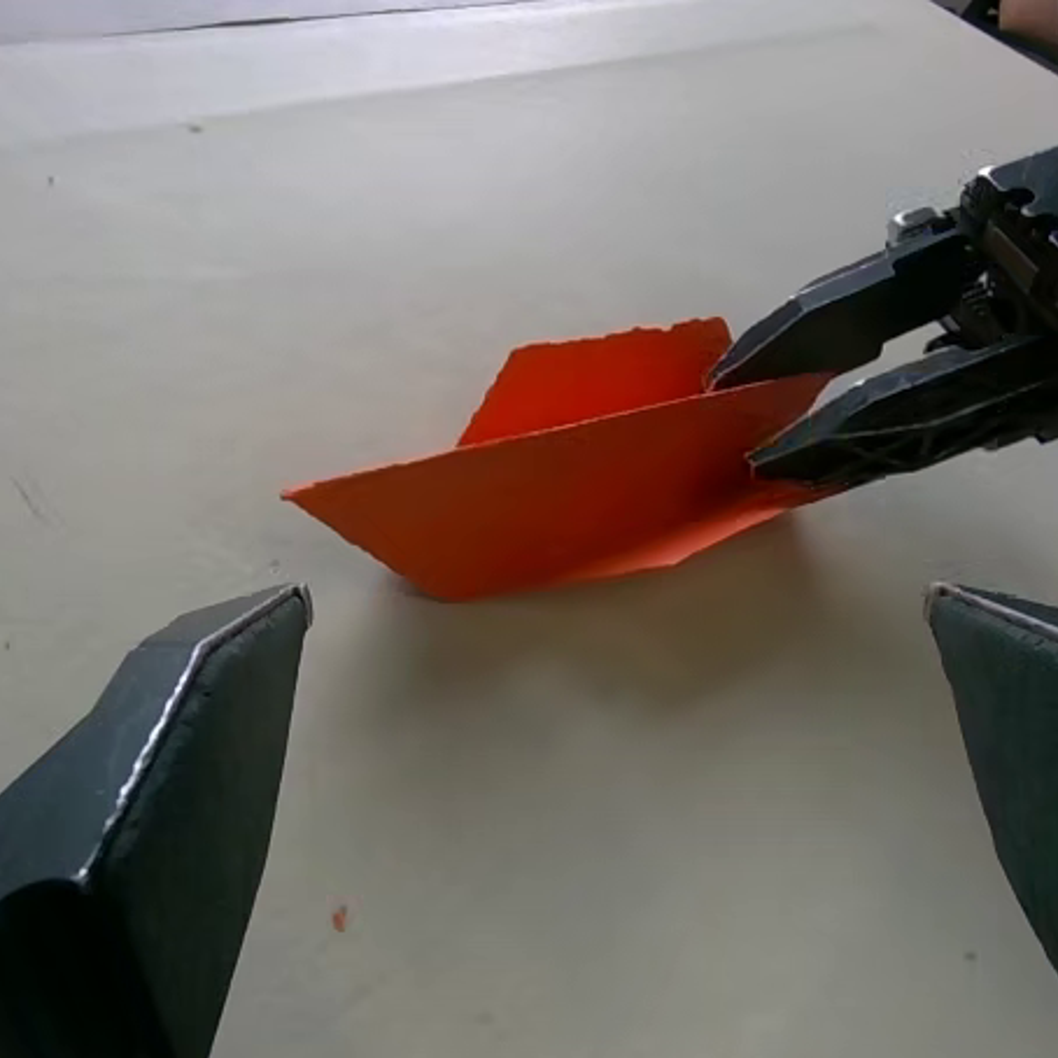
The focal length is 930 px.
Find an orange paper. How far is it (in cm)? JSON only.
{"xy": [600, 464], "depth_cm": 19.3}
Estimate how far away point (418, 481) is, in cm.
17.0
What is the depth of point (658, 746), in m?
0.191
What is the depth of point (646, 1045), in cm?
15.3
